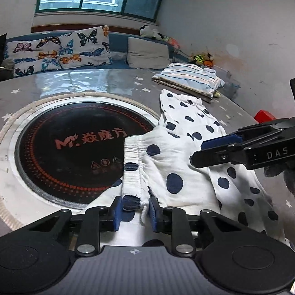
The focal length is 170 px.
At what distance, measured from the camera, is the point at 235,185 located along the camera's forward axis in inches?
8.76

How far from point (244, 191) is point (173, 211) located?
17.4 cm

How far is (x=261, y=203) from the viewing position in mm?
200

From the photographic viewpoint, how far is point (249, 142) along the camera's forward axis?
138mm

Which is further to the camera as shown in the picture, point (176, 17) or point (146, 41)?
point (176, 17)

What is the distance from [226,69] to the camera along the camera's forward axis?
175.8cm

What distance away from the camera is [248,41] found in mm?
1385

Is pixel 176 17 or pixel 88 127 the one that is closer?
pixel 88 127

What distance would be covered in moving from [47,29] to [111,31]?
805mm

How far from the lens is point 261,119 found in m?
1.257

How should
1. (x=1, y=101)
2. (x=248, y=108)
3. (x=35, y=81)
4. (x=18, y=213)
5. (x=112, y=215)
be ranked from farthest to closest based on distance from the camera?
(x=248, y=108) → (x=35, y=81) → (x=1, y=101) → (x=18, y=213) → (x=112, y=215)

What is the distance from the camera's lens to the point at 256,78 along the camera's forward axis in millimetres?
1467

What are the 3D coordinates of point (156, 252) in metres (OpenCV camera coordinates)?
(0.004, 0.042, 0.058)

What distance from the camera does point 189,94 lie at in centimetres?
49.7

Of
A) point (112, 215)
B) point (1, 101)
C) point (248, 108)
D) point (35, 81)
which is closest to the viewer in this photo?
point (112, 215)

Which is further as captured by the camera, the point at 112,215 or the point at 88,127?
the point at 88,127

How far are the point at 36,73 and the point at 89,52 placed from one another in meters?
0.620

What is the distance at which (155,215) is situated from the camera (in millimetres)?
106

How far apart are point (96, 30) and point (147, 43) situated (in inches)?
26.58

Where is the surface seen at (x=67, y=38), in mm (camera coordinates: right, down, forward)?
(-785, -1136, 1322)

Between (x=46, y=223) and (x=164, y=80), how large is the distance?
51.5 centimetres

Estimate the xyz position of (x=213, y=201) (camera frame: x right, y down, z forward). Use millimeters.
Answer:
(73, 58, 170)

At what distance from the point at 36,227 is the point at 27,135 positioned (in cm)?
19.6
